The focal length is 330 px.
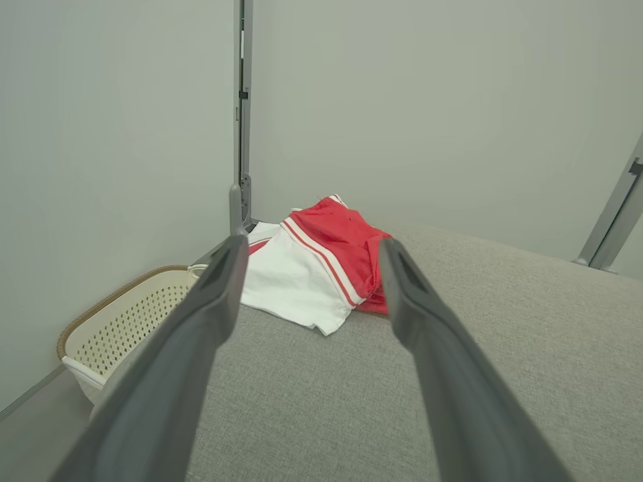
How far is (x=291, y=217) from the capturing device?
1.393 feet

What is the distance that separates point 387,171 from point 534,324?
2.049 ft

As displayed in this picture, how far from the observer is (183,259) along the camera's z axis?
0.827 meters

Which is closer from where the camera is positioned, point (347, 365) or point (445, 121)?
point (347, 365)

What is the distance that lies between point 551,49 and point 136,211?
3.010 feet

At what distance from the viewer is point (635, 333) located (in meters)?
0.368

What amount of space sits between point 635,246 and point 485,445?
102.2 cm

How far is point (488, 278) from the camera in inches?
17.07

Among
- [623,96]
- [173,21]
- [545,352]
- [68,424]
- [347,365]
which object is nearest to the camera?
[347,365]

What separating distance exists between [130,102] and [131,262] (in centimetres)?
31.3

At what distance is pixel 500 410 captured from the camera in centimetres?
6.0

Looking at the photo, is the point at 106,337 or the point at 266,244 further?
the point at 106,337

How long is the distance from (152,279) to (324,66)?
0.680m

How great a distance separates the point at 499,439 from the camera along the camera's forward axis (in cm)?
5.6

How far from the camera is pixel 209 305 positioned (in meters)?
0.078

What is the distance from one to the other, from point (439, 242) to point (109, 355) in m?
0.660

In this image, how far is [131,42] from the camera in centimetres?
51.0

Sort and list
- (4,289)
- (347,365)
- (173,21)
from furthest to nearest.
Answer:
(173,21) → (4,289) → (347,365)

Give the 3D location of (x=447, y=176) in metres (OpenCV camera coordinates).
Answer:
(0.326, -0.170, 0.872)

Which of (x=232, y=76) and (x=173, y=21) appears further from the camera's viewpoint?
(x=232, y=76)

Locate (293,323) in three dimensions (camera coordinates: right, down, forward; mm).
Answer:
(-30, 83, 335)

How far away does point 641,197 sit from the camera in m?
0.745

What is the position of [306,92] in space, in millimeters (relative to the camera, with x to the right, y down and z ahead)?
(-43, -413, 896)
